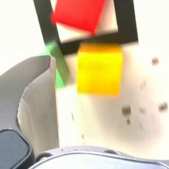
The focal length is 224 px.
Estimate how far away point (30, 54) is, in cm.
25.7
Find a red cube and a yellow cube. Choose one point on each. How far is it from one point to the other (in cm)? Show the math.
Red cube: at (80, 4), depth ≈ 18.8 cm
Yellow cube: at (100, 68), depth ≈ 20.4 cm
Difference in the image plane ≈ 5.6 cm
Depth difference = 20.4 − 18.8 = 1.6 cm
Distance = √(difference in the image plane² + depth difference²) = √(5.6² + 1.6²) = 5.8 cm
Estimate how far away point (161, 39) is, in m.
0.22
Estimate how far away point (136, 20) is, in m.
0.22
